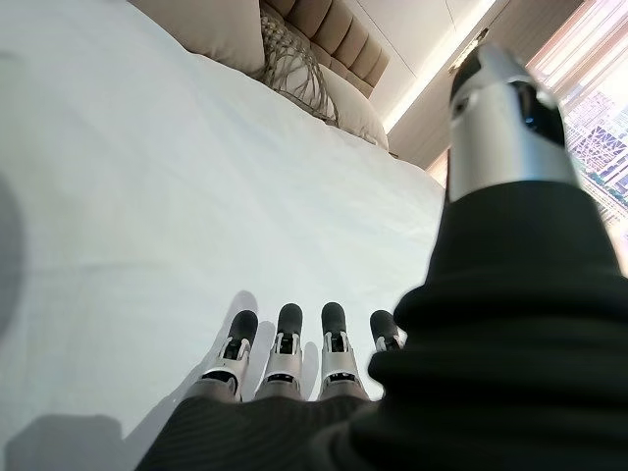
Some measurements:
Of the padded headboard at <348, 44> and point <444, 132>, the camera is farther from point <444, 132>.
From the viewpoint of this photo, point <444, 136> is 8.4 feet away.
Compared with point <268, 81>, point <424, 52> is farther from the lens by 4.0 feet.
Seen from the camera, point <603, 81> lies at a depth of 6.6 feet.
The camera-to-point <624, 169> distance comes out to 6.5 feet.
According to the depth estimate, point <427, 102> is 8.2 feet from the camera.
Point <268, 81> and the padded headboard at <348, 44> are 2.6 feet apart.
